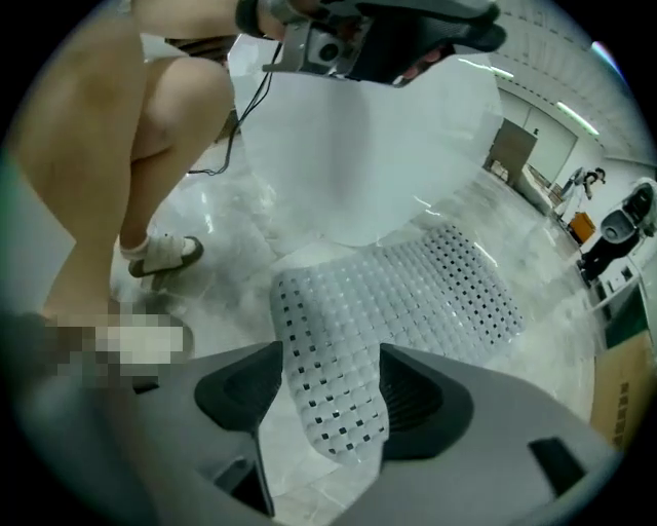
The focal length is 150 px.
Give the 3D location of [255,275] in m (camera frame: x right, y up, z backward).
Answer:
(-0.177, -0.022, -0.349)

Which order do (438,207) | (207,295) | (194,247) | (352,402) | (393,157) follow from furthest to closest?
(438,207) → (194,247) → (207,295) → (393,157) → (352,402)

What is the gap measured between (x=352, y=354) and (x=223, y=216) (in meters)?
0.589

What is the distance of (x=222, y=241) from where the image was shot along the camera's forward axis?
412 mm

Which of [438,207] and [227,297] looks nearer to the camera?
[227,297]

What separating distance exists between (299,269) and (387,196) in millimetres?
261

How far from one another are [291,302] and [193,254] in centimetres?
33.5

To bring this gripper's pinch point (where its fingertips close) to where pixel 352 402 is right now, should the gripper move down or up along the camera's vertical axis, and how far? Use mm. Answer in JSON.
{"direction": "down", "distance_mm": 174}

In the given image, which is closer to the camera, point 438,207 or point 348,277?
point 348,277

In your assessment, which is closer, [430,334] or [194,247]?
[430,334]

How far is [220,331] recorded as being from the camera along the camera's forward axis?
0.270m

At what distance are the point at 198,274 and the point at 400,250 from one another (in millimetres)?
559

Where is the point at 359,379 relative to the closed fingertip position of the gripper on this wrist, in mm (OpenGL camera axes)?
(60, -143, -124)

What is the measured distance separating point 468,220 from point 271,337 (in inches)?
32.75

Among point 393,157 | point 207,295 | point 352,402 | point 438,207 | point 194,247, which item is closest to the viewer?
point 352,402

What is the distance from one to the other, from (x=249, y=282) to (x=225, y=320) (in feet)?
0.333

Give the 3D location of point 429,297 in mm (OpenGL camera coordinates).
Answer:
(237, -73, -323)

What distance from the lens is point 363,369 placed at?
0.241m

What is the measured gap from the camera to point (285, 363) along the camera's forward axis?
0.244 m

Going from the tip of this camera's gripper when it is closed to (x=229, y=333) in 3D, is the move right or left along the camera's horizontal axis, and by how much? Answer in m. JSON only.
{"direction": "left", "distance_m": 0.196}

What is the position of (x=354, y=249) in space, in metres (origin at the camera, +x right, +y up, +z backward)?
(0.068, 0.046, -0.402)

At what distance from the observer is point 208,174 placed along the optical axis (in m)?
0.724

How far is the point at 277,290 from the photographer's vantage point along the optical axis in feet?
1.077

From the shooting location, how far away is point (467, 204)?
0.604m

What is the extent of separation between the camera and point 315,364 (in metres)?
0.246

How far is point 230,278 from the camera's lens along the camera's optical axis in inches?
13.50

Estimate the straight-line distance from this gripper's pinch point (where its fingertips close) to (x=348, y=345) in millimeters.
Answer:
189
